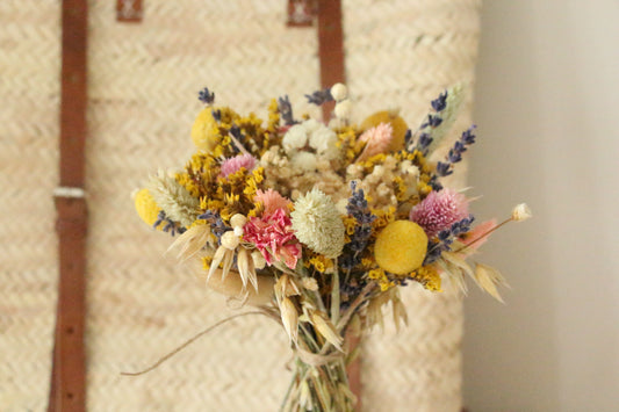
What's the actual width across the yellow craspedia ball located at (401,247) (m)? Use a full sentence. The yellow craspedia ball located at (401,247) is roughly 0.025 m across.
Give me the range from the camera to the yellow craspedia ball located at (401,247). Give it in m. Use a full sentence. Seen from the camera, the yellow craspedia ball located at (401,247) lies at a depth of 0.355 m.
